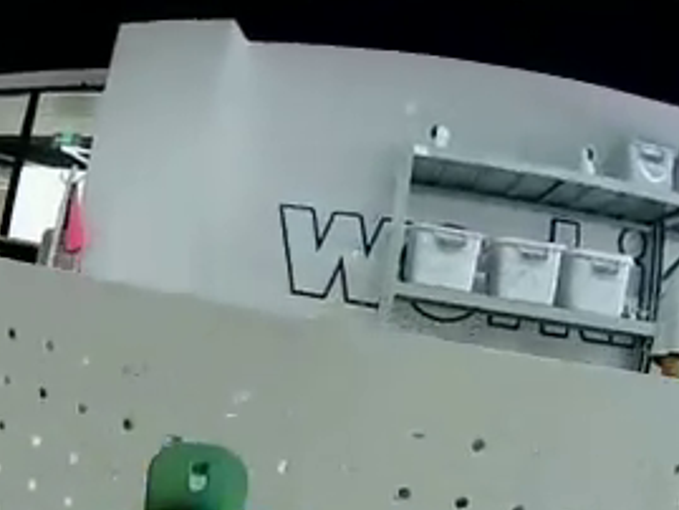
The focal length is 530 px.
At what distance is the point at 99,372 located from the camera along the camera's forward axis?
0.229 metres

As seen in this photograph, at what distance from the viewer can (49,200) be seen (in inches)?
134.57

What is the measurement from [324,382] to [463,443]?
0.064 meters

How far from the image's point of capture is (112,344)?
23.0 centimetres

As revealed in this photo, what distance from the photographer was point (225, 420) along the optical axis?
22.0 cm

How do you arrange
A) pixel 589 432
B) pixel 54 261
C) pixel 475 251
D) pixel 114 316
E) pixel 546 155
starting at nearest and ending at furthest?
pixel 589 432, pixel 114 316, pixel 475 251, pixel 54 261, pixel 546 155

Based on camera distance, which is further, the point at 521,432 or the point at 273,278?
the point at 273,278

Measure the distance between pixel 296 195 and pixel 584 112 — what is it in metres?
1.684

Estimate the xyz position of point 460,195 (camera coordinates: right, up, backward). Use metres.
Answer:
(0.620, 0.291, -2.652)

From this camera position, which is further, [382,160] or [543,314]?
[382,160]

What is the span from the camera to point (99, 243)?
2.628 m

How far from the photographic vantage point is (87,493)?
0.222 metres

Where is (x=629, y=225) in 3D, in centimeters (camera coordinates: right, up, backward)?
(162.3, 15.8, -263.6)

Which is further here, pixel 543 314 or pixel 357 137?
pixel 357 137

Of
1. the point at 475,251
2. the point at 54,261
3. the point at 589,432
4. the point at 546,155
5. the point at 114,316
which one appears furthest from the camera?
the point at 546,155

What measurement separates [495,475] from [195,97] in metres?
2.792

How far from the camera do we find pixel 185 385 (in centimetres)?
22.4

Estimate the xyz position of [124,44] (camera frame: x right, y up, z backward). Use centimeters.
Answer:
(-119.5, 126.3, -279.6)

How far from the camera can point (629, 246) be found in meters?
2.627

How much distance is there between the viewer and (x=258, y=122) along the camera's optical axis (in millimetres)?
2854

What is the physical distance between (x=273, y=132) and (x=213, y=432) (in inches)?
107.61

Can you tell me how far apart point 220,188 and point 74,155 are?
1.539 m

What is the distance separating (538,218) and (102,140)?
2.377m
